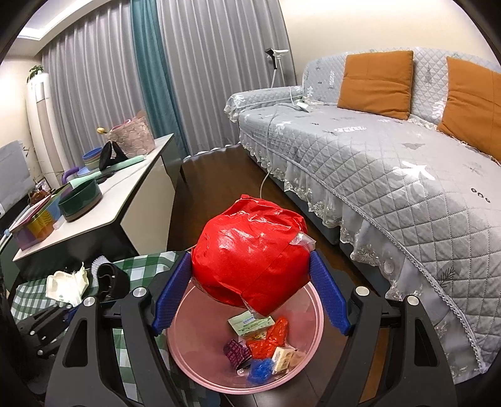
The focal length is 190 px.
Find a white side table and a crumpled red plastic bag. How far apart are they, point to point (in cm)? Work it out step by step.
White side table: pixel (103, 203), depth ≈ 37.9 cm
Crumpled red plastic bag: pixel (250, 250), depth ≈ 10.6 cm
Difference in the image plane ≈ 36.7 cm
Depth difference = 37.9 - 10.6 = 27.3 cm
Distance = sqrt(difference in the image plane^2 + depth difference^2) = sqrt(36.7^2 + 27.3^2) = 45.7 cm
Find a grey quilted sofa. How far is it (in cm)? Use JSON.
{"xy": [391, 163], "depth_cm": 29.1}
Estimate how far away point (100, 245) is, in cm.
31.1
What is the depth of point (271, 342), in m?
0.375
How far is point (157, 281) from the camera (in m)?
0.079
